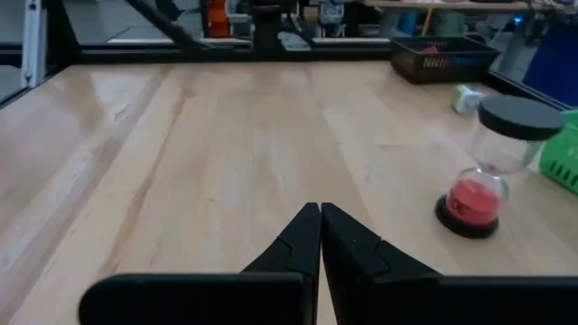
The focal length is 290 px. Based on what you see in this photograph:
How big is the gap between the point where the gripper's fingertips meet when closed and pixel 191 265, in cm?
12.9

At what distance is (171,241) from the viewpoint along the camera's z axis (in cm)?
21.4

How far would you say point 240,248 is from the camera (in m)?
0.212

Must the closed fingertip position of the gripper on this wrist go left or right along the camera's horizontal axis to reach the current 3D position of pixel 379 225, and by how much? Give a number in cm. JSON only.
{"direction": "right", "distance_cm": 6.0}

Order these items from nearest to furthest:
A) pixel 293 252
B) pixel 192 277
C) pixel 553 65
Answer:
pixel 192 277
pixel 293 252
pixel 553 65

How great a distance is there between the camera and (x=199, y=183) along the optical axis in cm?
26.8

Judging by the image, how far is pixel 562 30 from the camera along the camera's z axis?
2315mm

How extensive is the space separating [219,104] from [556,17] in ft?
10.096

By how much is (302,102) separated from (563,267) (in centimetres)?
31.9

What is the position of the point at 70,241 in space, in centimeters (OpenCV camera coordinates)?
(-16.1, 5.6, 21.2)

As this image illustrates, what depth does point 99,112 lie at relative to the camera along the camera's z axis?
0.378 metres

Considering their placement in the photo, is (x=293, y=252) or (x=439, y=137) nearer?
(x=293, y=252)

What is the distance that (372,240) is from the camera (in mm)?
73

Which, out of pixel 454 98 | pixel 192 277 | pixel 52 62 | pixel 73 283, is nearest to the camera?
pixel 192 277

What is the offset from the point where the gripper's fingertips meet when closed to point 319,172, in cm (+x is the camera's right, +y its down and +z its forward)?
(1.8, -1.0, 17.7)

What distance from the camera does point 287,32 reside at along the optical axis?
579 mm

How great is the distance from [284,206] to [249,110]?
18.6 cm

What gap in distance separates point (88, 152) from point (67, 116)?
0.108 meters

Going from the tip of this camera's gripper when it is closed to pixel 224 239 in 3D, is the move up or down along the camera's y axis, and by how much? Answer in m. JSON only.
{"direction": "down", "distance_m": 0.037}

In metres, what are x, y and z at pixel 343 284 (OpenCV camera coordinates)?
(0.014, 0.031, 0.075)

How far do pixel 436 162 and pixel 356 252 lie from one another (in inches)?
10.86

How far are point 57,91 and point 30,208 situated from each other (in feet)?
0.906

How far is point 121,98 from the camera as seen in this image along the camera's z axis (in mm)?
413

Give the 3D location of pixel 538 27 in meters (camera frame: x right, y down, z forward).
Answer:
(2.019, -1.117, 2.357)

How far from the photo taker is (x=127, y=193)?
255 mm

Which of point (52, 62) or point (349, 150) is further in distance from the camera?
point (52, 62)

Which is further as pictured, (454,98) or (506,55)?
(506,55)
